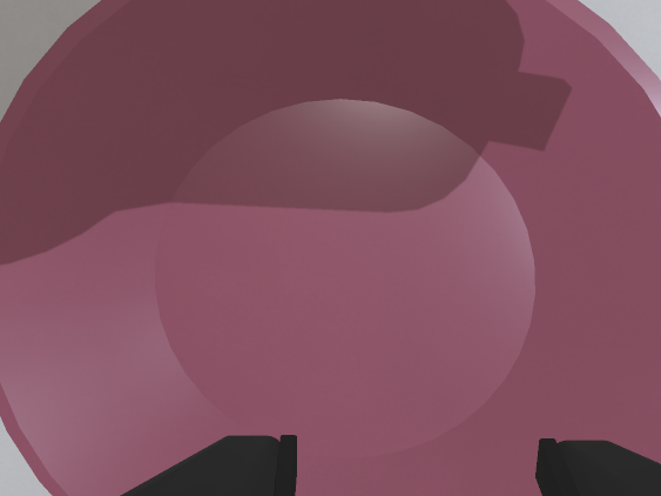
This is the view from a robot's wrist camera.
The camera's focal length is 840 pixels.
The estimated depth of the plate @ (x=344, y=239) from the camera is 0.175 meters.
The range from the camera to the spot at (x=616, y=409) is 0.169 meters.
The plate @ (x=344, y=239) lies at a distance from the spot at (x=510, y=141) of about 0.039 meters.
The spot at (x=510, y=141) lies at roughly 0.163 meters from the camera.
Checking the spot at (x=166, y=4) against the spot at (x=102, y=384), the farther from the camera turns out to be the spot at (x=102, y=384).
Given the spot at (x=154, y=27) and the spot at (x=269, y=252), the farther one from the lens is the spot at (x=269, y=252).
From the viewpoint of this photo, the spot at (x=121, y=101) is 0.158 meters away.
